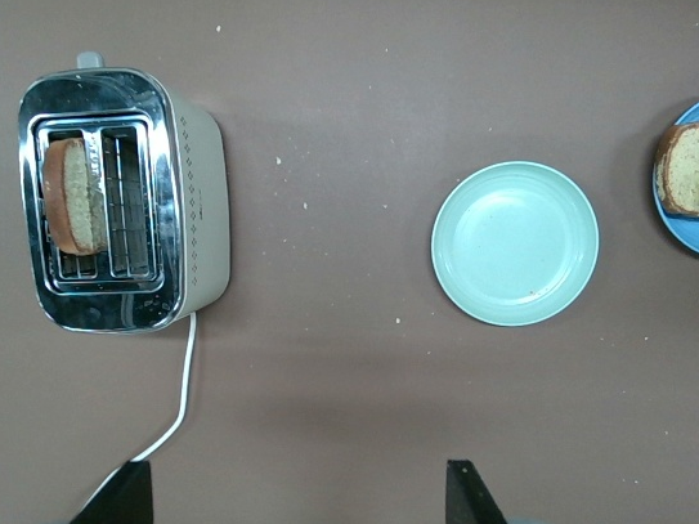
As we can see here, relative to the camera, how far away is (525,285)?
2.041 ft

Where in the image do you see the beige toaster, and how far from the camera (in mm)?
[124, 200], 477 mm

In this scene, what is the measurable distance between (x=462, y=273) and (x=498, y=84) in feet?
0.761

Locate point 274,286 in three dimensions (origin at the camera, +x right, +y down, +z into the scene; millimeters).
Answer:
(-97, 32, 642)

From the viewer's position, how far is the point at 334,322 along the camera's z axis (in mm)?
643

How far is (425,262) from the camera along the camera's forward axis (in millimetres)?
633

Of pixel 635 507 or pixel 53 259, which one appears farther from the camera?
pixel 635 507

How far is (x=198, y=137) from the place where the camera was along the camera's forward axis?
1.731ft

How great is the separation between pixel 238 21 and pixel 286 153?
0.170 m

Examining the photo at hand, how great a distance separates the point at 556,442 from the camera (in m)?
0.647

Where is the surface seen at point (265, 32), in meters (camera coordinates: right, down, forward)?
(-0.103, -0.280, 0.616)

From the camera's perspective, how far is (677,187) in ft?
1.896

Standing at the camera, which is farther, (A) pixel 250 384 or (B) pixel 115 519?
(A) pixel 250 384

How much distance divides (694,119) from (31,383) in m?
0.908

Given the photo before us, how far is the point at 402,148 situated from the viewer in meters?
0.623

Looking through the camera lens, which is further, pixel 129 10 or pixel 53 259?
pixel 129 10

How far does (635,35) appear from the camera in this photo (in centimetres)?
60.4

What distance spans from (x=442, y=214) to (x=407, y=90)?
0.157m
